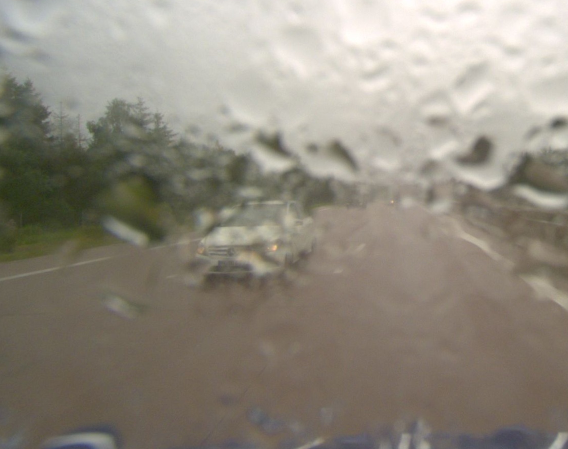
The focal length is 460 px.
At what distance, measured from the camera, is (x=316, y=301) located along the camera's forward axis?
7.73m

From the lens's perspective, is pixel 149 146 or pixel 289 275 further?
pixel 149 146

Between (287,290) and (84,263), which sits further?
(84,263)

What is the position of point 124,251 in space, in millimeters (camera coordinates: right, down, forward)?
(-5257, 919, 18752)

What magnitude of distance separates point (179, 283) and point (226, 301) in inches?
95.7

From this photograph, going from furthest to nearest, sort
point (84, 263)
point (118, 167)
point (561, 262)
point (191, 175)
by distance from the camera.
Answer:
point (191, 175), point (118, 167), point (84, 263), point (561, 262)

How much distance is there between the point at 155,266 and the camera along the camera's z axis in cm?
1353

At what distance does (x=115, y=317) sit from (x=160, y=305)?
774 mm

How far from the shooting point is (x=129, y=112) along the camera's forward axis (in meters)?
47.1

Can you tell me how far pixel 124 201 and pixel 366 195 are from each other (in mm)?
32925

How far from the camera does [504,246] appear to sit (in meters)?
12.9

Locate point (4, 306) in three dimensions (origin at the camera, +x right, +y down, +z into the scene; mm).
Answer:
(-4519, 1365, 9638)

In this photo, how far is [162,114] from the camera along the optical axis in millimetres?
61449

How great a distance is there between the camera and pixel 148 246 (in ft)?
66.5

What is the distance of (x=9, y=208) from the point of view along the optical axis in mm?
35672

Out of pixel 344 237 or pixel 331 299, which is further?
pixel 344 237

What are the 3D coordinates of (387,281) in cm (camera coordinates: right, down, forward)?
(205, 110, 876)

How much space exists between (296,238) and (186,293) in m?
2.46

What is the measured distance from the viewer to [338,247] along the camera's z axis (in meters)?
15.7

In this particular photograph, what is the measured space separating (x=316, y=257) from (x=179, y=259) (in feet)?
15.4

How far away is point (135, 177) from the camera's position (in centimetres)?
4609

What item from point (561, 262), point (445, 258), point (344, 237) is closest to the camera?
point (561, 262)

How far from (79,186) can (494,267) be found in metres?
41.9
